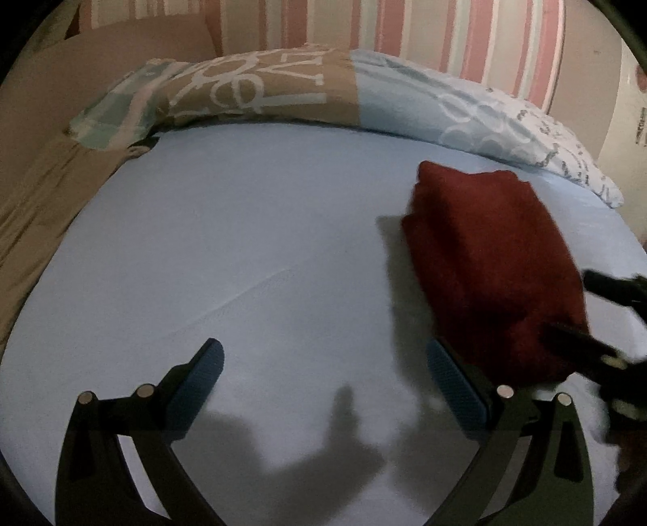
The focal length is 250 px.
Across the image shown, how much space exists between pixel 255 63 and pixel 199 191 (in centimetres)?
40.6

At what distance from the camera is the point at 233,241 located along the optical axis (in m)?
0.265

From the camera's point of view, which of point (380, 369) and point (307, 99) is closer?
point (380, 369)

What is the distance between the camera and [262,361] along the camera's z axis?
18.0cm

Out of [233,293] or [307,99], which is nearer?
[233,293]

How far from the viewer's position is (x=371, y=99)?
0.446 metres

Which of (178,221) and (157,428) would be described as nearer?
(157,428)

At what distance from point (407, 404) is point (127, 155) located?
28.80 inches

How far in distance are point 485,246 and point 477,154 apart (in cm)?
47.0

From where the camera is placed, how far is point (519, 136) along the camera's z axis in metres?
0.426

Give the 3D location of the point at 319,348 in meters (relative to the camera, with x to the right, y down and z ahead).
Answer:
(-0.003, 0.066, 0.190)

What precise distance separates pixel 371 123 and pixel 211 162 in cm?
34.8

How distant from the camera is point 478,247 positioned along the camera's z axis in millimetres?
171

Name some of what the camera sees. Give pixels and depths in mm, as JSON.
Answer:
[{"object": "patterned pillow", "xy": [251, 93], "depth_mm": 463}, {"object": "light-blue sheet", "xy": [242, 242], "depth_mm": 264}]

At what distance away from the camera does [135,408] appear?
53mm

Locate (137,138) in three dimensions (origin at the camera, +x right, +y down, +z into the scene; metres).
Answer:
(-0.542, -0.368, 0.502)

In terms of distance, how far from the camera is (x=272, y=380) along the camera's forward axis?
170mm

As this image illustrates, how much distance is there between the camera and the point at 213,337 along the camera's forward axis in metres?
0.190
